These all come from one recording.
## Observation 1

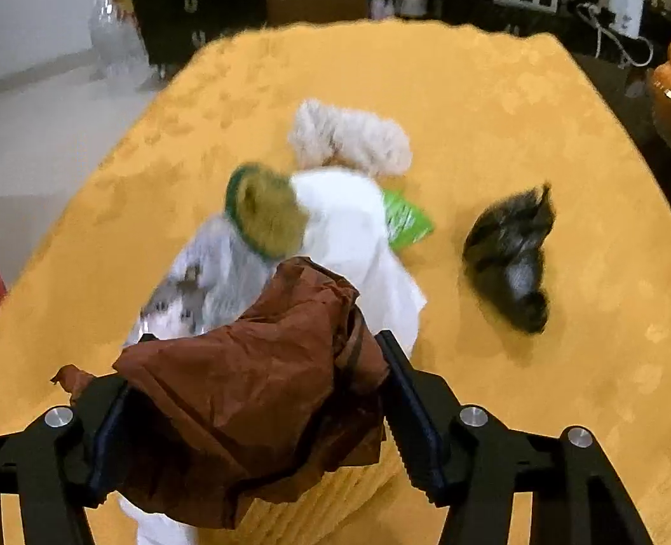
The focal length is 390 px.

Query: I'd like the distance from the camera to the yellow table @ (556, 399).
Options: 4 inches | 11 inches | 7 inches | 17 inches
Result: 7 inches
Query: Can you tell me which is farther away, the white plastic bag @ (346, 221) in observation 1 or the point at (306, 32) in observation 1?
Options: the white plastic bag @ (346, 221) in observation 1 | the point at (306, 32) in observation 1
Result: the point at (306, 32) in observation 1
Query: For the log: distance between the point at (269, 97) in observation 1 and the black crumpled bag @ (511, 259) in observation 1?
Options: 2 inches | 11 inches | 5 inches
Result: 11 inches
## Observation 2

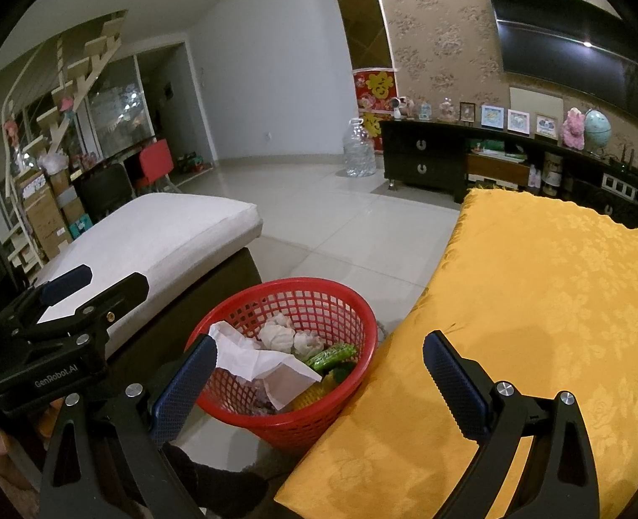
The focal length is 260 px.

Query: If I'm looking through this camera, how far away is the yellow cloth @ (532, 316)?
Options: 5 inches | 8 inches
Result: 8 inches
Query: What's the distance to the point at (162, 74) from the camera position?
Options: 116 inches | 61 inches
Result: 116 inches
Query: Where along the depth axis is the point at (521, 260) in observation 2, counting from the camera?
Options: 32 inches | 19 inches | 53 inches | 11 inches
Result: 11 inches
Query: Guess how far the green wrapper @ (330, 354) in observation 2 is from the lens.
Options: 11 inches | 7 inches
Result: 11 inches
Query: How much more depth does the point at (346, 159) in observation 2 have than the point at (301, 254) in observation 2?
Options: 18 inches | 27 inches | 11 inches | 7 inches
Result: 27 inches
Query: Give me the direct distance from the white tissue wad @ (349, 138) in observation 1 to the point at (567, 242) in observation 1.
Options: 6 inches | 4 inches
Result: 6 inches
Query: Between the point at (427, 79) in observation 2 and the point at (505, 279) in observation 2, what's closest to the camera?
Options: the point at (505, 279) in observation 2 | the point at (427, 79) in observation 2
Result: the point at (505, 279) in observation 2
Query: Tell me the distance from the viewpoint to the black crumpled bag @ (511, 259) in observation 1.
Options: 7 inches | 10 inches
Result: 7 inches
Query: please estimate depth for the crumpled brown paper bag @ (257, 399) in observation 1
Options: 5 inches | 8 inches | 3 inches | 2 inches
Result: 3 inches
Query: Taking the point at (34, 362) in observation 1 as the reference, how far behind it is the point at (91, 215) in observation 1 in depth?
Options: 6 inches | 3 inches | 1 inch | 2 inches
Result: 3 inches
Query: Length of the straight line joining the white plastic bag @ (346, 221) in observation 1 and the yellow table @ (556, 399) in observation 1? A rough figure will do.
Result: 6 inches.
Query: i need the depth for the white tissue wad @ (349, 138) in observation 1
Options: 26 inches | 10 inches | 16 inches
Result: 10 inches
